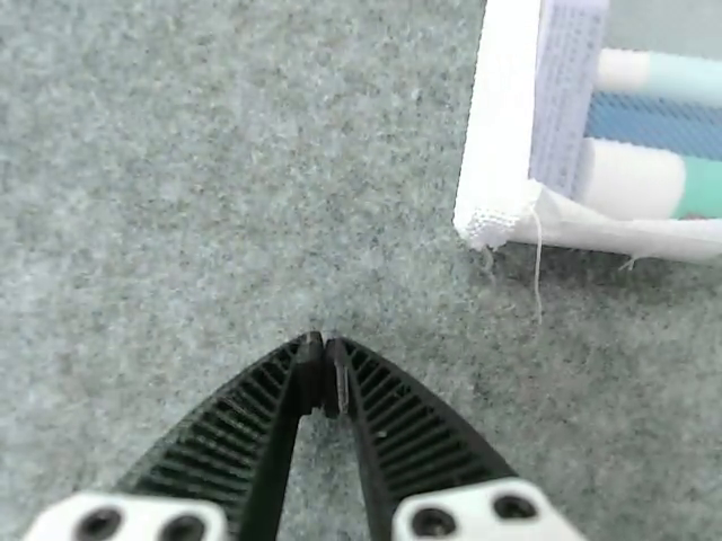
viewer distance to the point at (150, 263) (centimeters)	13.1
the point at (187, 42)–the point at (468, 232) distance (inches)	3.5
